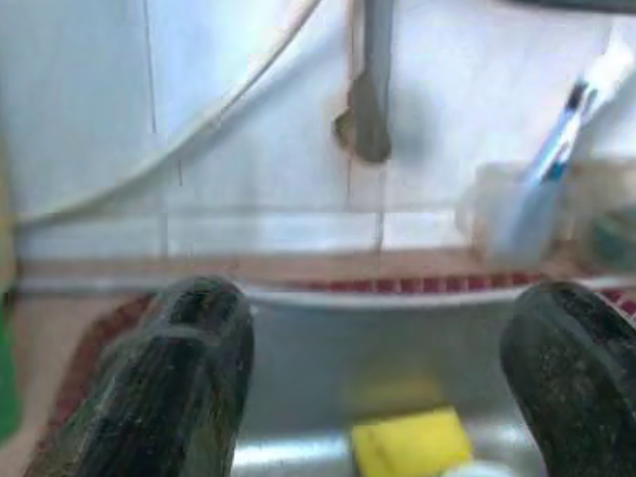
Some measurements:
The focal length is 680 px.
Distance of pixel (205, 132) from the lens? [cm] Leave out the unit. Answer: 54.1
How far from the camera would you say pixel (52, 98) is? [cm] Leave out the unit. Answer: 51.3
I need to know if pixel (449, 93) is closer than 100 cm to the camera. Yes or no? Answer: Yes
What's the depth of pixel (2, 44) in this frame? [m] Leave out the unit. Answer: 0.496
